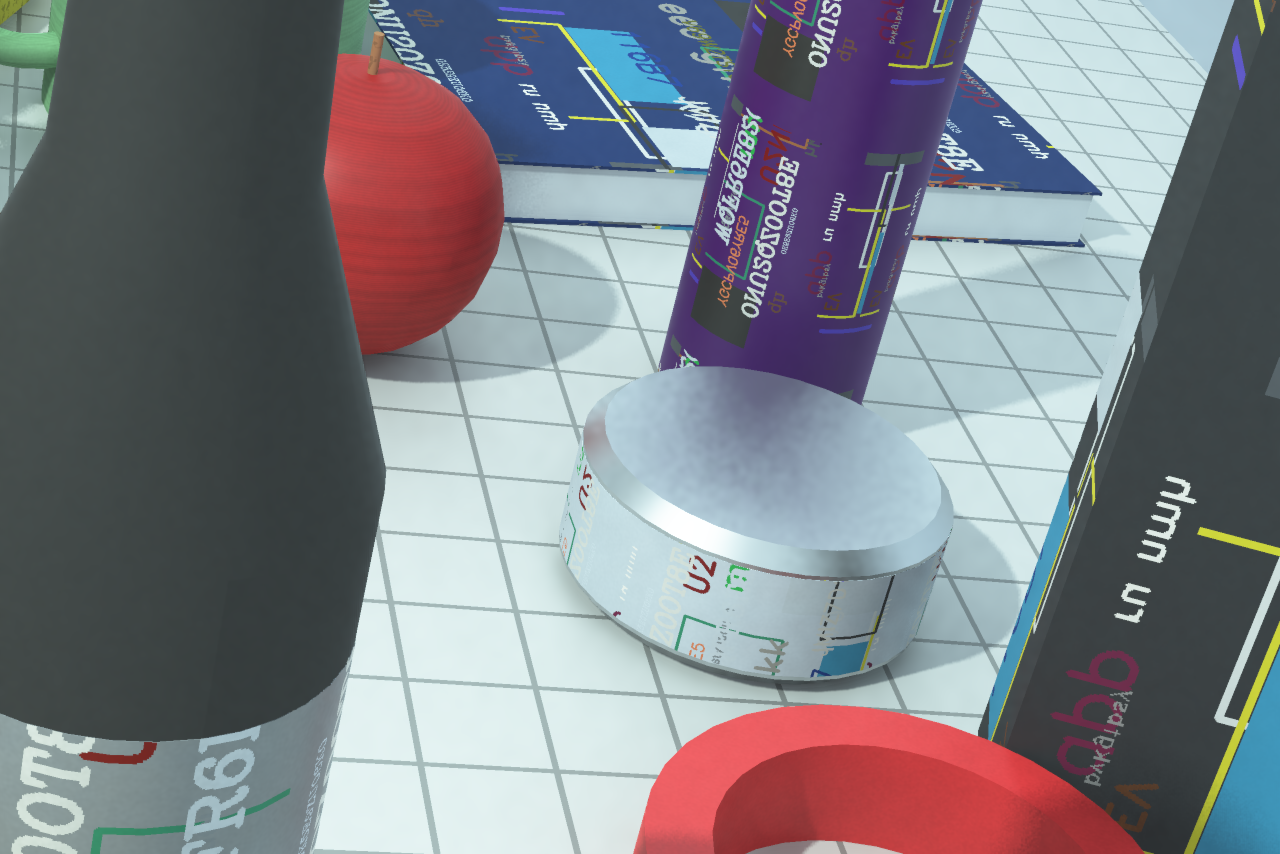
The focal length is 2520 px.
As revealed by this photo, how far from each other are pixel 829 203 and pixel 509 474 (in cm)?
9.9

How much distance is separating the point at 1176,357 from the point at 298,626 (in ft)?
0.692

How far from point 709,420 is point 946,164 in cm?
23.9

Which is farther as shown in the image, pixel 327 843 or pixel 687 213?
pixel 687 213

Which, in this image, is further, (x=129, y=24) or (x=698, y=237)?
(x=698, y=237)

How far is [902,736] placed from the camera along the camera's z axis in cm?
49.5

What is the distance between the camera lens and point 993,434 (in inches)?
26.35

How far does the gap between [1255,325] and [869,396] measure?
0.228 meters

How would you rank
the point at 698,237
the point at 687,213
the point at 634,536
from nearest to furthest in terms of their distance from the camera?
the point at 634,536 → the point at 698,237 → the point at 687,213

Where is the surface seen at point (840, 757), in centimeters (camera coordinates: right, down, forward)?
(3.9, 6.4, 49.0)

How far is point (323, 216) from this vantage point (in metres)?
0.292

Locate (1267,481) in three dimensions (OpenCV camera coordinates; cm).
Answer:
(11.6, 1.0, 46.4)

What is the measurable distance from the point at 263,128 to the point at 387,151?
1.030ft

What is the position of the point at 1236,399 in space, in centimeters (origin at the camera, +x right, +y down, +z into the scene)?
(10.8, -0.5, 45.8)

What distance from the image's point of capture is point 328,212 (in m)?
0.295

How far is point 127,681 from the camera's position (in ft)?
0.957

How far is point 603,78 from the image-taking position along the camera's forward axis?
2.549 feet

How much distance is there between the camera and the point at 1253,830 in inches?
19.68

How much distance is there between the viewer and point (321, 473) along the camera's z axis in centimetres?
29.5

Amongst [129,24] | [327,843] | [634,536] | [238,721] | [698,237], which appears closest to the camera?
[129,24]

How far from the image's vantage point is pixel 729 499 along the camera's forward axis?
1.766 ft

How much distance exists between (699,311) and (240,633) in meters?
0.340

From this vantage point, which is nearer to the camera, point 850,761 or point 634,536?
point 850,761
